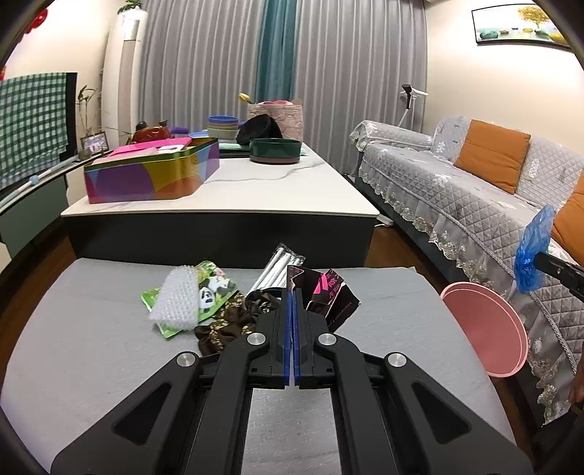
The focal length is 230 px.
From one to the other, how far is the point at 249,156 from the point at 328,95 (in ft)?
5.428

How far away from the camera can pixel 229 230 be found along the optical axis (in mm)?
309

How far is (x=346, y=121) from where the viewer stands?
6.290ft

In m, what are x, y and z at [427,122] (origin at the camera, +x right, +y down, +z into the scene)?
(1.398, -1.198, 1.791)

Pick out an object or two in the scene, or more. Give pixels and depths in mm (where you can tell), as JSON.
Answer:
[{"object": "teal panel", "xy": [277, 48], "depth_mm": 1447}, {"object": "tall white standing air conditioner", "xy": [122, 73]}]

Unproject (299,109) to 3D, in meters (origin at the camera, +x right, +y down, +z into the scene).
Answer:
(0.028, -0.488, 0.752)

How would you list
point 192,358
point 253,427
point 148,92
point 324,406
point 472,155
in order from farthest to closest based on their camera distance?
point 148,92
point 472,155
point 324,406
point 253,427
point 192,358

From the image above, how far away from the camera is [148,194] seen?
0.306m

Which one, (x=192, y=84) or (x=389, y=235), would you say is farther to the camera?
(x=192, y=84)

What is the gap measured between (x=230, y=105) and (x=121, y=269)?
192.9cm

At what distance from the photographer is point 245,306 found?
241 millimetres

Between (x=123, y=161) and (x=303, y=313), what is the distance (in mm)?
366

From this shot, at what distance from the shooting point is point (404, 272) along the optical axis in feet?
1.184

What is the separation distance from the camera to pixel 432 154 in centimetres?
150.0

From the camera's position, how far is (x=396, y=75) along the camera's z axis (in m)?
1.657

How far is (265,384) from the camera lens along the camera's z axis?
0.065 m

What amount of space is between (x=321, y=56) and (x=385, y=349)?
2265mm

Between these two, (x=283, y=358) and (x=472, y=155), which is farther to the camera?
(x=472, y=155)
